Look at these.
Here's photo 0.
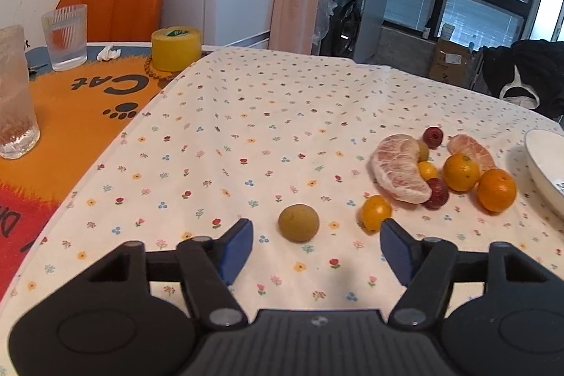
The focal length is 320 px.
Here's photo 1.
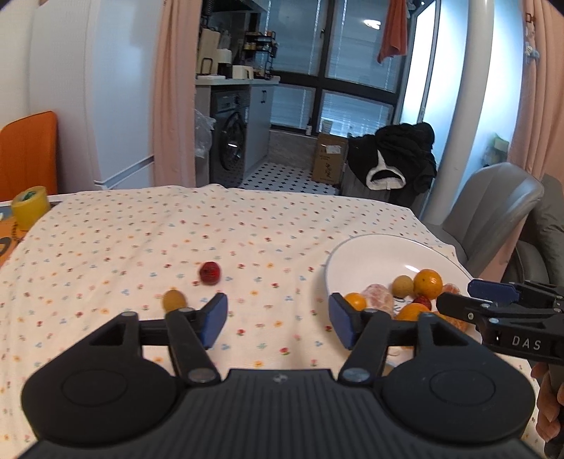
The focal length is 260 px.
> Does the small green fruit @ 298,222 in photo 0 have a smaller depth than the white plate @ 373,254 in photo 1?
yes
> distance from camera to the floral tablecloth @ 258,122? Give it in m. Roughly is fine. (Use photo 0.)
0.29 m
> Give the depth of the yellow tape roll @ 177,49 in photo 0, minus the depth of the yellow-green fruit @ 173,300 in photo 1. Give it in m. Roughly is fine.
0.13 m
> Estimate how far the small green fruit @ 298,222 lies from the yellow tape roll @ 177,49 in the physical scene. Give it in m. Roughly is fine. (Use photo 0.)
0.30 m
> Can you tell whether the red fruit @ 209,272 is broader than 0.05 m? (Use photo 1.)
no
